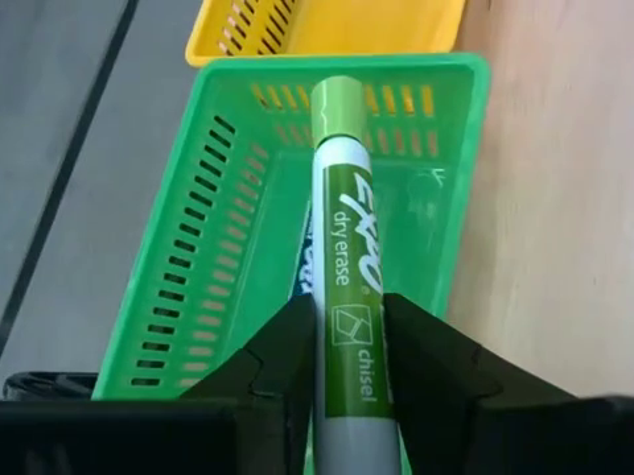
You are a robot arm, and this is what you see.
Depth of pixel (587, 333) from the viewer in feet?

0.5 ft

Is pixel (69, 90) set back farther from the camera than pixel (503, 319)?

yes

From the camera, how far is pixel (21, 122) in feet?

5.9 ft

Is it the case that pixel (71, 351) is closer to the camera than pixel (485, 286)?

no

What's the camera's distance to pixel (65, 239) in feet?

4.9 ft

Give the 3D distance separating pixel (587, 333) and pixel (21, 122). Answer in feet.

7.2 ft

